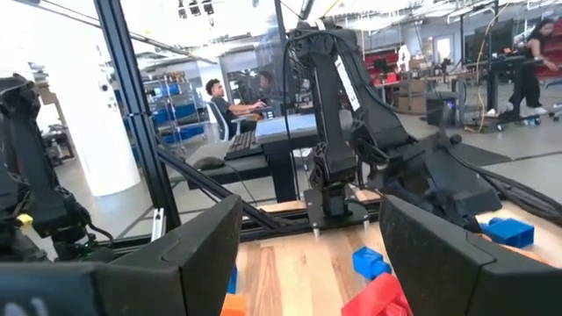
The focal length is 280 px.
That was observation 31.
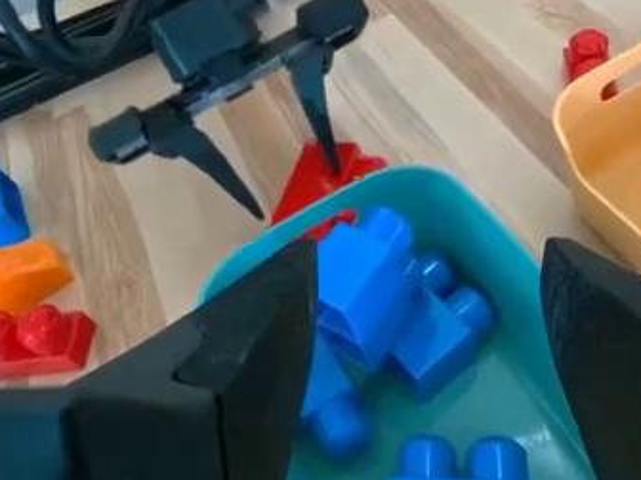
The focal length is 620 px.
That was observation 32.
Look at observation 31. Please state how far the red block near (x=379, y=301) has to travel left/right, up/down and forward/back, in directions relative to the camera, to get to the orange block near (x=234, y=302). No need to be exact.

Left by 19cm, down by 3cm, forward by 5cm

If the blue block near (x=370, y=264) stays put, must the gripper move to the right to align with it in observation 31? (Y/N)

Y

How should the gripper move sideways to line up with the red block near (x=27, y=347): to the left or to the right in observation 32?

Left

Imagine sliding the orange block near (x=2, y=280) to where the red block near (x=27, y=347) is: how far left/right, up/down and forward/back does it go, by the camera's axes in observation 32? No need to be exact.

Right by 3cm, down by 4cm, back by 2cm

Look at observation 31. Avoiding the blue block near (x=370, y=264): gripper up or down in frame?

Up

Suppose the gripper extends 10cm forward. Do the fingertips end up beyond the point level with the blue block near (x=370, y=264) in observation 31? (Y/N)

N

